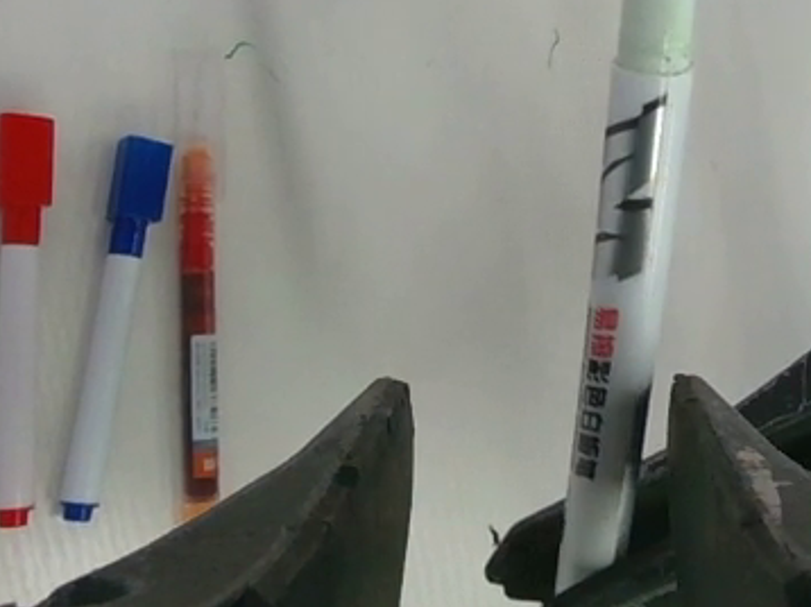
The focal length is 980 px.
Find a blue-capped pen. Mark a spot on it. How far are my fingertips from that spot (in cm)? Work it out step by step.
Where the fingertips would meet: pixel (539, 397), depth ≈ 14.9 cm
Blue-capped pen: pixel (139, 186), depth ≈ 26.5 cm
Forward = object depth − fingertip depth = 26.5 − 14.9 = 11.6 cm
Right of the fingertips ≈ -11.0 cm
Down from the fingertips ≈ -4.3 cm
Straight-line distance = √(forward² + right² + down²) = √(11.6² + (-11.0)² + (-4.3)²) = 16.6 cm
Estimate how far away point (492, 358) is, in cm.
35.8
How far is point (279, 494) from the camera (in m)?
0.10
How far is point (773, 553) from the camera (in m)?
0.08
